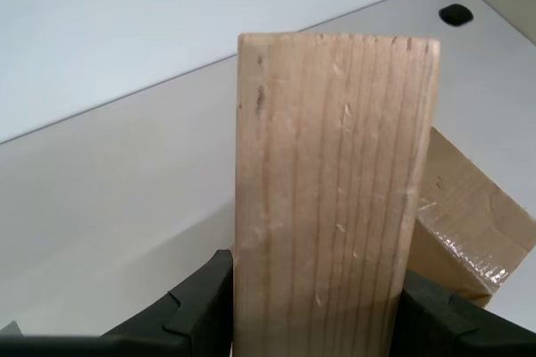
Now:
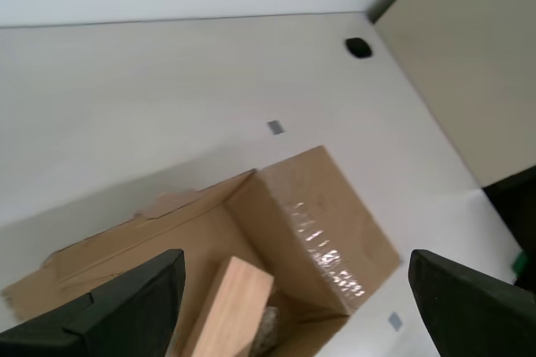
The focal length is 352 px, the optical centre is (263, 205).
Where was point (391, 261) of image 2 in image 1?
[530, 232]
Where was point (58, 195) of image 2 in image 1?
[200, 213]
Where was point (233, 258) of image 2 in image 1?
hidden
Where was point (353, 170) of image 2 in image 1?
[468, 146]
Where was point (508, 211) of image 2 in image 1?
out of view
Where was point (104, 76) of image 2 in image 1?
[218, 106]
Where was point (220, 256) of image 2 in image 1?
hidden
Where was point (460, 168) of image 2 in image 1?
out of view
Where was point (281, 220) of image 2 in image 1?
hidden
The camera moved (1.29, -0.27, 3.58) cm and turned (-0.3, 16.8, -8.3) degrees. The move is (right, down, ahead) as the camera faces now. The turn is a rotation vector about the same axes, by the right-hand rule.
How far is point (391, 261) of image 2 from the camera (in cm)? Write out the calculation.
Same point in image 1: (530, 232)
Lens distortion: small
With the camera's turn undone = (530, 232) rotated by (0.3, -16.8, 8.3) degrees = (389, 252)
Shift in y = 252 - 261 = -9 px, too small to triangulate
Depth by eye ≈ 37.4 cm
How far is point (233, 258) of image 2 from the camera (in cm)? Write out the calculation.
Same point in image 1: hidden, so can't triangulate
Depth by eye ≈ 40.6 cm
